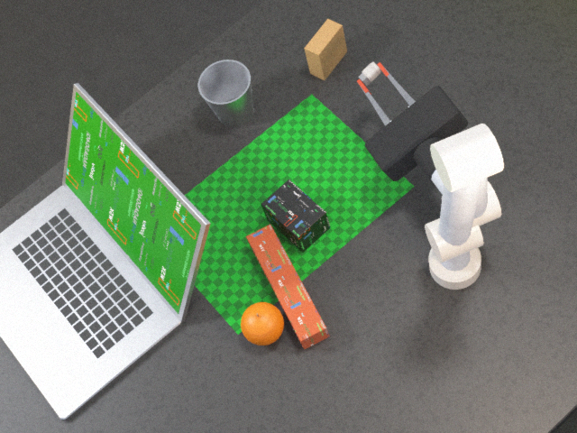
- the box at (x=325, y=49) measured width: 0.3 feet
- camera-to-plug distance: 5.0 feet
